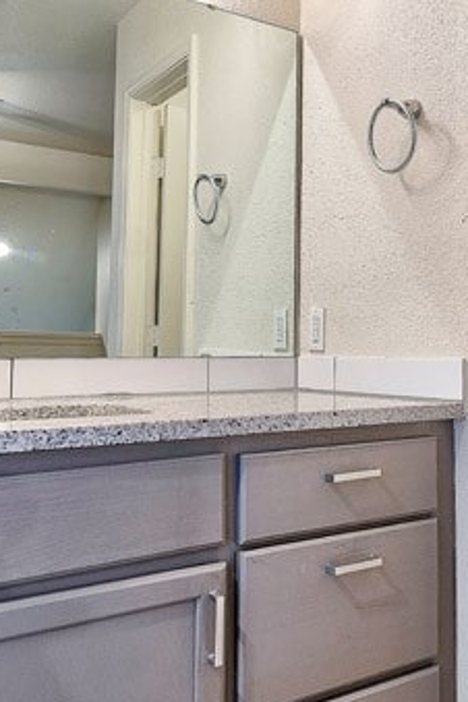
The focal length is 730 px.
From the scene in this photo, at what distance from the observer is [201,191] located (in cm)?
193

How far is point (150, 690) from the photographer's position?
1.13 metres

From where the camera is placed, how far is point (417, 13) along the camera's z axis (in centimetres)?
159

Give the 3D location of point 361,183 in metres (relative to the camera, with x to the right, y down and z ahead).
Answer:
(0.32, -0.41, 1.76)

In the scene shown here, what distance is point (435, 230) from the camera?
4.97ft

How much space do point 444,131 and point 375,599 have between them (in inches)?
38.0

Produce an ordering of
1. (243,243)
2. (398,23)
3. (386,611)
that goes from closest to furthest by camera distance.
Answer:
1. (386,611)
2. (398,23)
3. (243,243)

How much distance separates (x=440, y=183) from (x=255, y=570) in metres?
0.88

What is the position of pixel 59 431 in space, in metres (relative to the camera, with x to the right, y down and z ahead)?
(-0.23, 0.11, 1.05)

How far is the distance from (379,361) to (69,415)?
0.68 metres

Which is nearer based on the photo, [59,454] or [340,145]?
[59,454]

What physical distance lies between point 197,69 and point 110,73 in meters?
0.23

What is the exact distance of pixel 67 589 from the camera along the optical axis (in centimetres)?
108

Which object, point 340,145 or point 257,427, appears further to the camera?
point 340,145

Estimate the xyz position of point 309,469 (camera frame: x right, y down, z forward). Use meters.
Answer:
(0.14, 0.21, 1.27)

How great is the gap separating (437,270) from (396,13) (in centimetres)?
64

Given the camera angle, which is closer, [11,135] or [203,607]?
[203,607]

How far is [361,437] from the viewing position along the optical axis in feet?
4.36

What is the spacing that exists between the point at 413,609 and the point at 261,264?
0.99 meters

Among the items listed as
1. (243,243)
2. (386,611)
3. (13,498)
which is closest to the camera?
(13,498)

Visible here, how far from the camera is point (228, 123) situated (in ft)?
6.50

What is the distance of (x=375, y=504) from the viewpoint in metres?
1.34

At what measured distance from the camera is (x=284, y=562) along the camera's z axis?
4.07 ft
